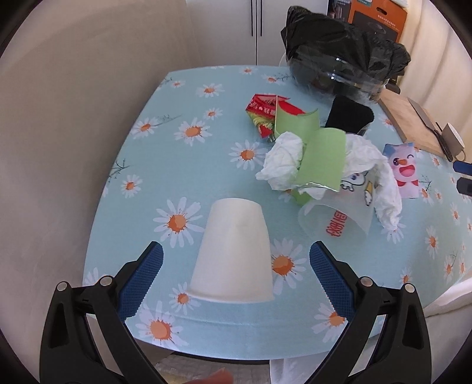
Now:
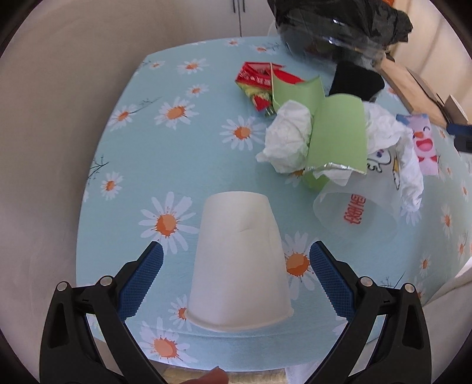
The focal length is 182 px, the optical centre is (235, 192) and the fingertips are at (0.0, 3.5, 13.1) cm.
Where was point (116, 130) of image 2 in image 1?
[138, 138]
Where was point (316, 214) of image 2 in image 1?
[301, 225]
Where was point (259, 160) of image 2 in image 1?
[258, 178]
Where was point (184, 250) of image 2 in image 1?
[190, 245]
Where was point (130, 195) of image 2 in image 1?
[148, 195]
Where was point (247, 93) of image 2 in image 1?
[254, 122]
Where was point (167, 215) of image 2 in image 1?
[179, 215]
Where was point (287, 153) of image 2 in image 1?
[279, 174]
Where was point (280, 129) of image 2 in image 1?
[277, 154]
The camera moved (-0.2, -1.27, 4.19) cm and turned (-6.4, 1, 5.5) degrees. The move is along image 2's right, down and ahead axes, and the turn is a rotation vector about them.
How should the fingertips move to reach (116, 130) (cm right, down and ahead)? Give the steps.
Same point in image 1: (138, 138)
Lens distortion: too large to triangulate
Depth by eye: about 23.2 cm
Right of the camera: about -18.9 cm
Down from the camera: about -9.9 cm
Offset = (right, down, depth) - fingertips = (-18.9, -9.9, 23.2) - (0.0, 3.5, 13.1) = (-18.9, -13.4, 10.1) cm
Would closing now pinch that exact spot? no
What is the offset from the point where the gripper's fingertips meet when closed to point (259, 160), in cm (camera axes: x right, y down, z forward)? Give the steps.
Same point in image 1: (258, 178)
Lens distortion: small
Corrected for the turn = (258, 178) rotated by (6.4, -1, -5.5) degrees = (253, 155)
Shift in x = 253 - 259 = -6 px, too small to triangulate
Depth by eye: about 16.0 cm
Right of the camera = (x - centre x) * depth / focal length = (259 - 235) * 16.0 / 182 = 2.1 cm
Down from the camera = (y - centre y) * depth / focal length = (160 - 192) * 16.0 / 182 = -2.8 cm
Offset = (right, down, depth) - fingertips = (2.1, -2.8, 16.0) - (0.0, 3.5, 13.1) = (2.1, -6.3, 2.9) cm
Would closing now pinch that exact spot? no
